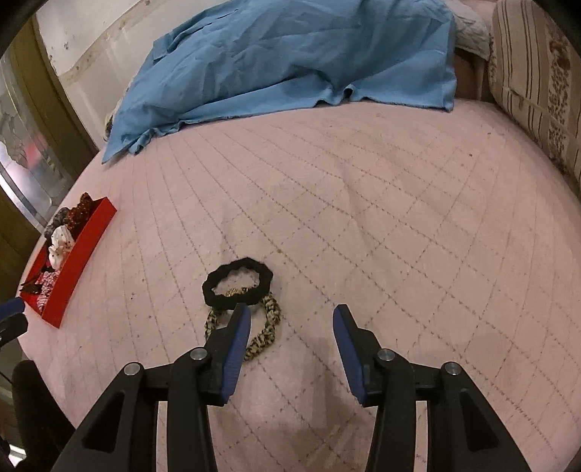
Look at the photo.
What is the distance between the camera and point (196, 115) in centimetres? Round it. Just the number. 50
Out of point (254, 167) and point (190, 68), which is closer in? point (254, 167)
Which object lies further away from the lens, point (330, 348) or point (314, 86)? point (314, 86)
